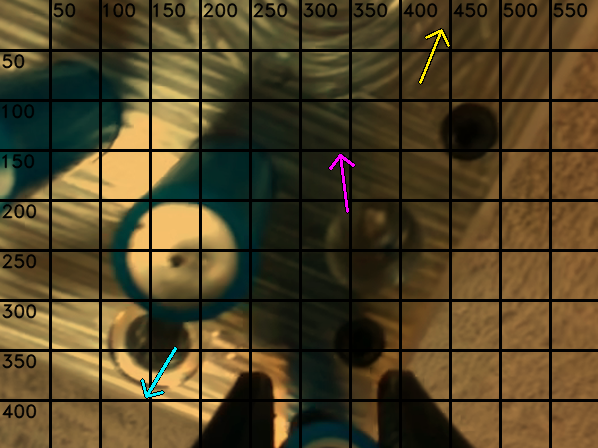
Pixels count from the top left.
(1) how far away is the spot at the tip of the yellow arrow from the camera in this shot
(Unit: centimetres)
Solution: 12.3 centimetres
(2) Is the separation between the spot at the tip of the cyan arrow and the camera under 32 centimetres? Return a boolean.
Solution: True
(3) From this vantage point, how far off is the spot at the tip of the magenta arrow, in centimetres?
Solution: 12.9 centimetres
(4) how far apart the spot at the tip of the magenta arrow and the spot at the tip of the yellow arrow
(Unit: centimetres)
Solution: 2.8 centimetres
